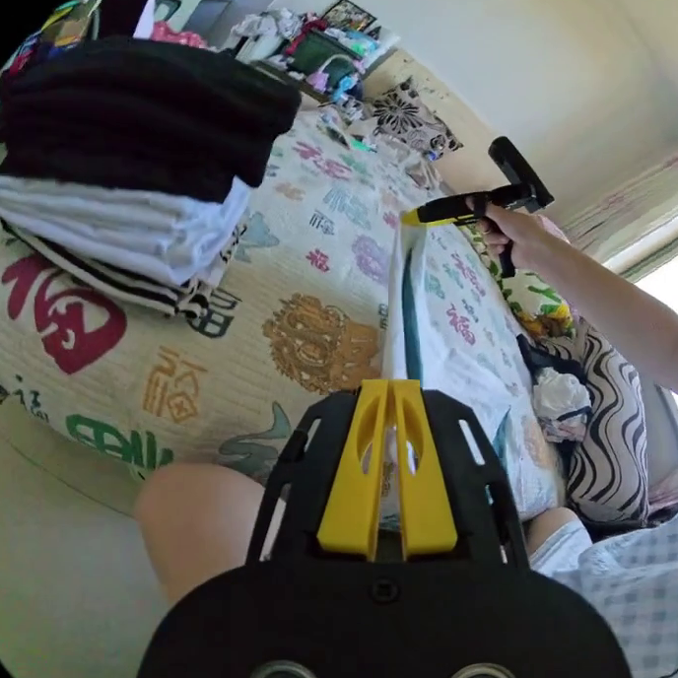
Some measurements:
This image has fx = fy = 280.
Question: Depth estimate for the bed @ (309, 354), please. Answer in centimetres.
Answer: 33.8

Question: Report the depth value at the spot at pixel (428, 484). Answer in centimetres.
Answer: 6.7

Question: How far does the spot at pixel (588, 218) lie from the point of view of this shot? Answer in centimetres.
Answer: 140.1

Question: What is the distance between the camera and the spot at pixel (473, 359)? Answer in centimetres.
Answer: 58.5

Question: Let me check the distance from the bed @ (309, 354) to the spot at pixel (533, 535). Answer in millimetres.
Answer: 640

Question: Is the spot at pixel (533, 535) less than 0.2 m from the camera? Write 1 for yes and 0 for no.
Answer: 0

